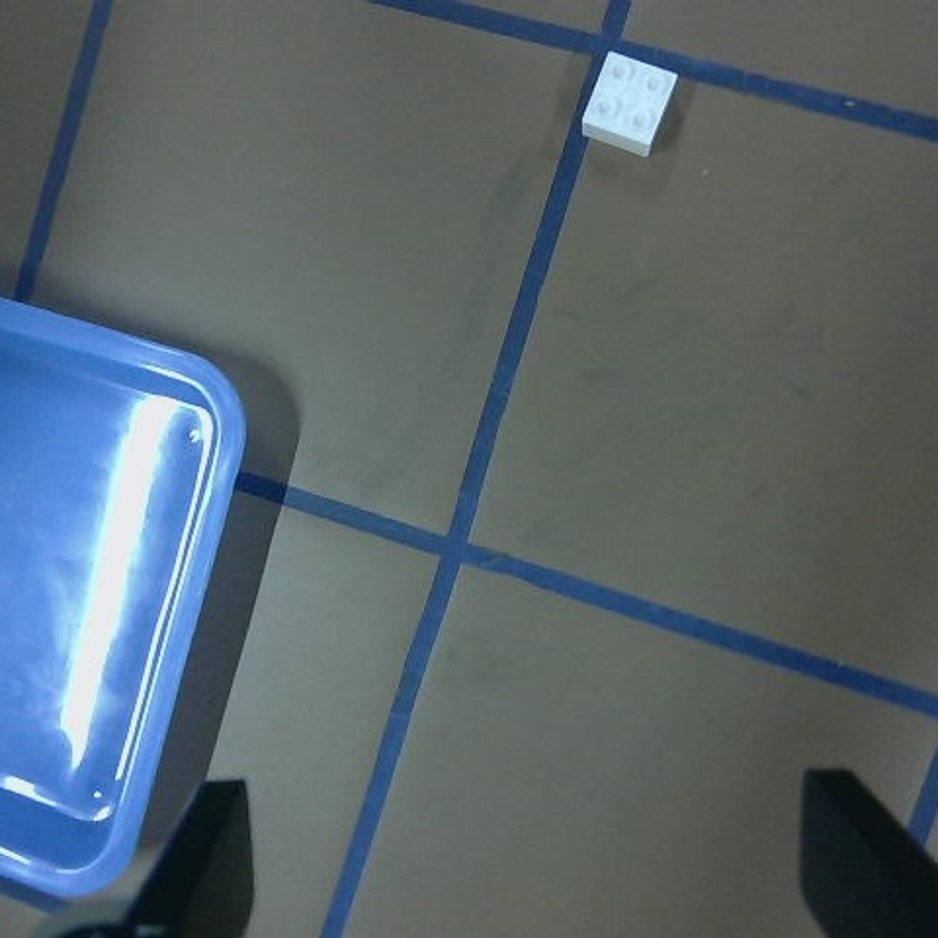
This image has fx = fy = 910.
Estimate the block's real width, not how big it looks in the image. 1.2 in
